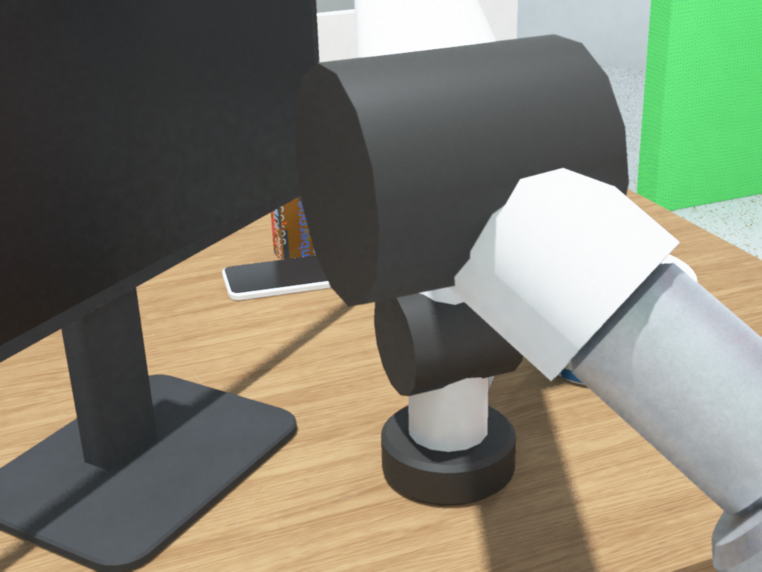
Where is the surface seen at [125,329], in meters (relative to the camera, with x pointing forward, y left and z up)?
(0.788, 0.191, -0.032)

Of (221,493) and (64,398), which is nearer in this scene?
(221,493)

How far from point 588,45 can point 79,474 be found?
14.108ft

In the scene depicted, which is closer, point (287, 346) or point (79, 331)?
point (79, 331)

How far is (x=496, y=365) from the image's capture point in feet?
2.437

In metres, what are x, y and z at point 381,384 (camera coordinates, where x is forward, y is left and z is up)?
(0.927, 0.000, -0.087)

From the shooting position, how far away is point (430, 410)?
29.80 inches

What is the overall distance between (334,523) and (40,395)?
0.328 meters

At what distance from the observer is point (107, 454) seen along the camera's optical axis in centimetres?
79.7

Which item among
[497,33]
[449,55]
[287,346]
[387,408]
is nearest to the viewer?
[449,55]

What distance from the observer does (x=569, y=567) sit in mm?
702

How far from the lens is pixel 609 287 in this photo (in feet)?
1.004

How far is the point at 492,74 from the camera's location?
320mm

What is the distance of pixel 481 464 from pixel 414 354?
0.342 feet

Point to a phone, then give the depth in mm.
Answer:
(274, 278), 1121 mm

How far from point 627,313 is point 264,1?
607 mm

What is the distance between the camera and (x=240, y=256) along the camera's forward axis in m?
1.198

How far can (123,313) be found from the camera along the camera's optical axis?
783 mm
